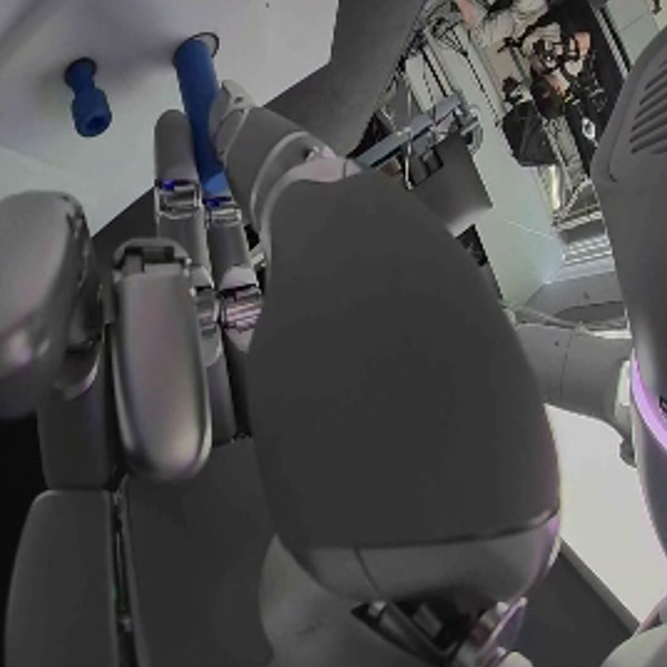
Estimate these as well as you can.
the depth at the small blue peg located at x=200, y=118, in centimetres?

About 11.5 centimetres.

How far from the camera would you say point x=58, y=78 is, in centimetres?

That's 7.5 centimetres.

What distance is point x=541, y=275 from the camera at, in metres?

It's roughly 3.496 metres from the lens.

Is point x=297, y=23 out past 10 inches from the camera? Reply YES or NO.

NO

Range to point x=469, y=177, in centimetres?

I'd say 129.1 centimetres.

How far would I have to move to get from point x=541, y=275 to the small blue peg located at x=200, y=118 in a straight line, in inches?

I get 165.1 inches.

